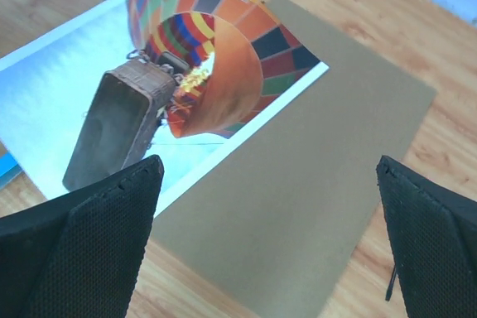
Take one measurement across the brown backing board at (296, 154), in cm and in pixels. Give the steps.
Actual size ≈ 40.6 cm
Edges: (224, 291), (356, 41)
Size in pixels = √((356 − 224)² + (291 − 41)²) = 283 px
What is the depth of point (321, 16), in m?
0.589
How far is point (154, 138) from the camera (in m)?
0.463
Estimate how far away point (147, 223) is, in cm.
13.3
